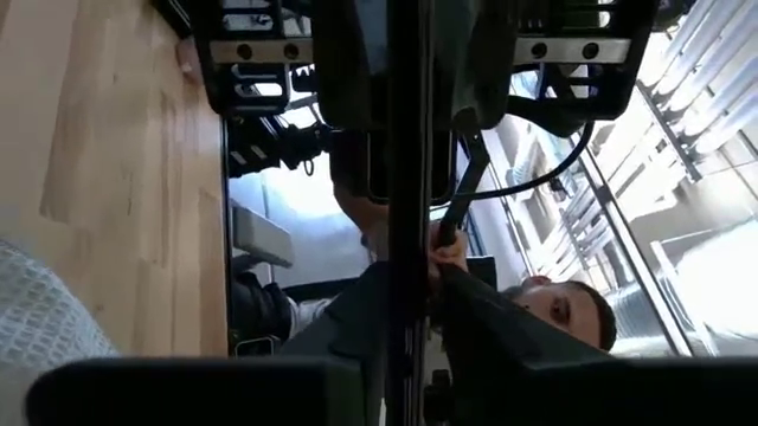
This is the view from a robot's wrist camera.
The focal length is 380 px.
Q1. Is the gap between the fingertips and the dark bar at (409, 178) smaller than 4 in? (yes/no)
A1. Yes

